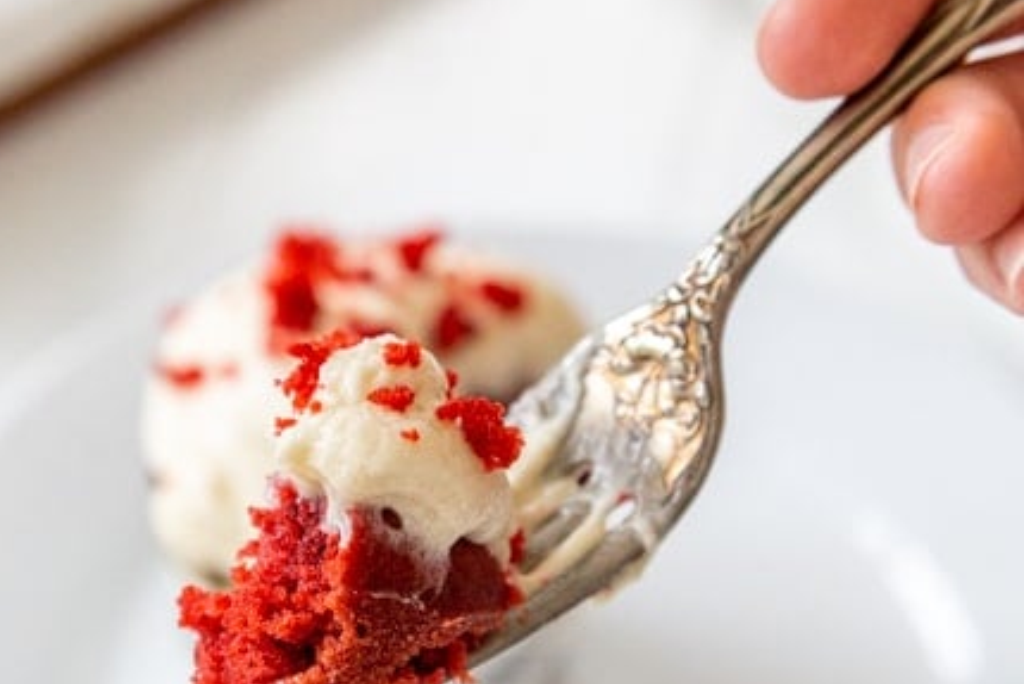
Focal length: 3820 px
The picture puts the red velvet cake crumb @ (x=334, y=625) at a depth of 41.8 cm.
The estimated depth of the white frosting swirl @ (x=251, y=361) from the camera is 50.7 cm.
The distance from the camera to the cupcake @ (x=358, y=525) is 41.9 cm.
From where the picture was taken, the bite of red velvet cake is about 41.9 cm away.
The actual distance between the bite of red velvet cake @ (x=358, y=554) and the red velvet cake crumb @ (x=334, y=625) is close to 0.8 cm.
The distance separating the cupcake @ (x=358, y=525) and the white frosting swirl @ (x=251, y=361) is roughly 9.0 cm.
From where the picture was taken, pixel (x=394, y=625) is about 42.2 cm away.
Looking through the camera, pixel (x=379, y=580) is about 42.1 cm away.
